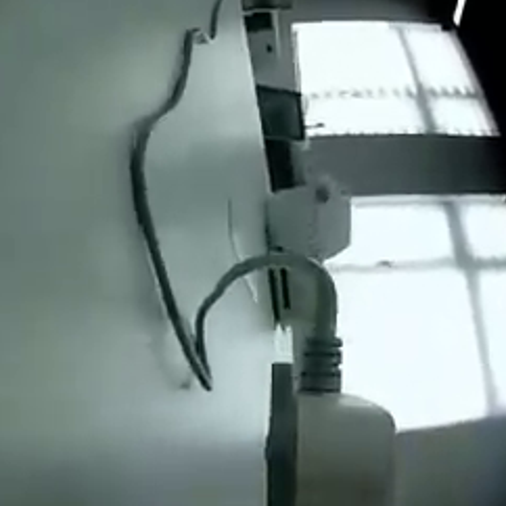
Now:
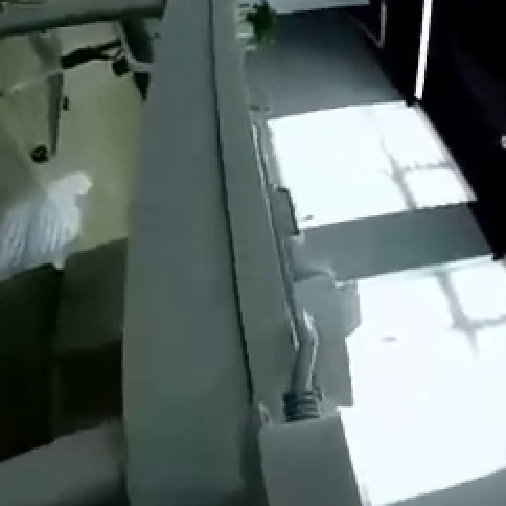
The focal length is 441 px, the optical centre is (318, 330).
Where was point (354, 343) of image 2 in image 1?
[344, 265]
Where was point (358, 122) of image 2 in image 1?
[387, 37]
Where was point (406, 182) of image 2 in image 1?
[429, 106]
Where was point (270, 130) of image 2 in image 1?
[294, 33]
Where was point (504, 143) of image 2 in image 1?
out of view
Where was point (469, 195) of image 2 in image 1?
[492, 129]
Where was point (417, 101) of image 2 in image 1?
[453, 27]
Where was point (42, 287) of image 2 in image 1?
out of view
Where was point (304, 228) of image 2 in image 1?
[311, 136]
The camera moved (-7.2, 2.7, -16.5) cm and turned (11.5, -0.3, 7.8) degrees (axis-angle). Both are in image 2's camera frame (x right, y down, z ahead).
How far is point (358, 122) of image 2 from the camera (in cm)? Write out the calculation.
Same point in image 1: (387, 37)
Lens distortion: too large to triangulate
Depth ≈ 435.5 cm
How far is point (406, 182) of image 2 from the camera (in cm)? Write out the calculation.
Same point in image 1: (429, 106)
Lens distortion: too large to triangulate
Depth ≈ 395.8 cm
